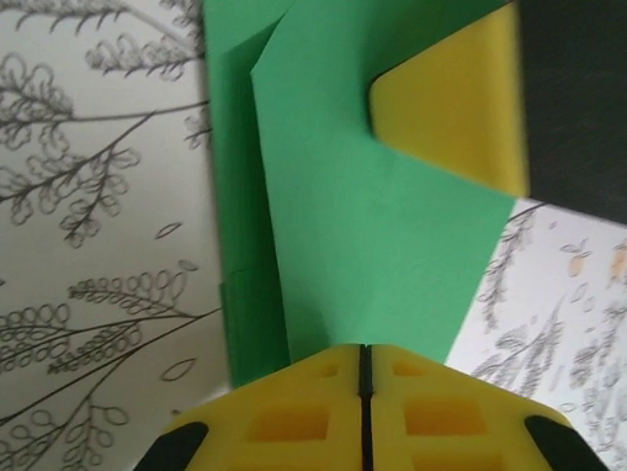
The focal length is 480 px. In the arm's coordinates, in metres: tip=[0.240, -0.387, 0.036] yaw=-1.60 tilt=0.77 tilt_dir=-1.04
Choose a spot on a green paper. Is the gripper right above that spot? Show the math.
Green paper: at (386, 239)
Spot straight below the gripper: (307, 336)
Offset right in the image ≈ 0.010 m
Offset up in the image ≈ 0.023 m
Image right, in the arm's axes = (cos(yaw), sin(yaw)) = (cos(-1.60), sin(-1.60)) = (-0.029, -1.000)
Image up, in the arm's axes = (-sin(yaw), cos(yaw)) = (1.000, -0.029)
Move = offset right × image right + offset up × image up = 0.010 × (-0.029, -1.000) + 0.023 × (1.000, -0.029) = (0.023, -0.011) m
Target = tip + move = (0.240, -0.387) + (0.023, -0.011) = (0.263, -0.398) m
Distance to move = √(0.023² + (-0.011)²) = 0.025 m
Lined up (within 0.02 m)? 0.025 ≥ 0.02, so no
